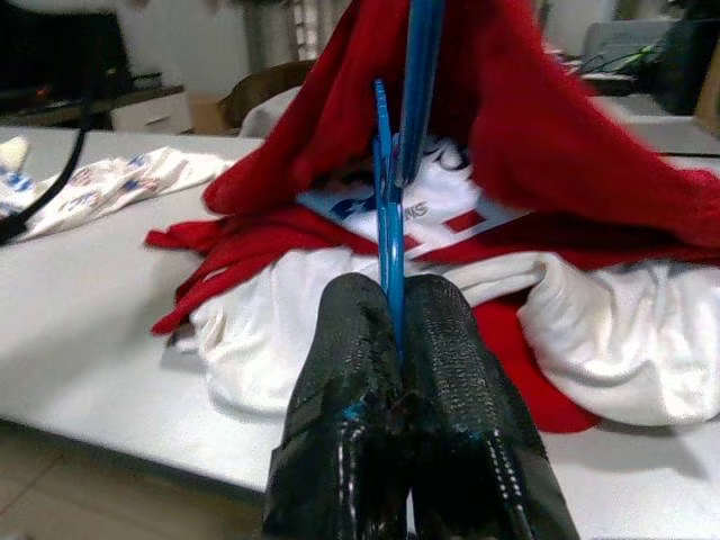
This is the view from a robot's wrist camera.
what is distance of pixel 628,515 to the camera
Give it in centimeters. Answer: Roughly 20.1 cm
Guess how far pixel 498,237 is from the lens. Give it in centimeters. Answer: Roughly 27.5 cm
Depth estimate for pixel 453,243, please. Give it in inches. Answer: Roughly 11.1 in
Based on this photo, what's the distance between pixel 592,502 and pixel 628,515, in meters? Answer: Roughly 0.014 m
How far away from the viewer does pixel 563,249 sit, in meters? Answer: Roughly 0.260 m
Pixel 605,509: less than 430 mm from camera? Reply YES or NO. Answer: YES
